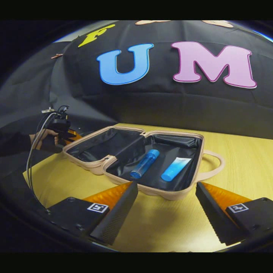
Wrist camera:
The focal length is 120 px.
At what distance from the camera does the blue translucent cylindrical bottle at pixel (144, 163) appear? Measure in mm. Answer in a sentence. Seen from the camera, the blue translucent cylindrical bottle at pixel (144, 163) lies at a depth of 367 mm.
camera to the light-blue squeeze tube at pixel (176, 169) distance pls
Measure in mm. Answer in a sentence. The light-blue squeeze tube at pixel (176, 169) has a depth from the camera of 309 mm.
Please tell me the depth of the small beige hard-shell suitcase at pixel (164, 196) as seen from the camera. Measure in mm. Answer in a sentence. The range from the camera to the small beige hard-shell suitcase at pixel (164, 196) is 232 mm.
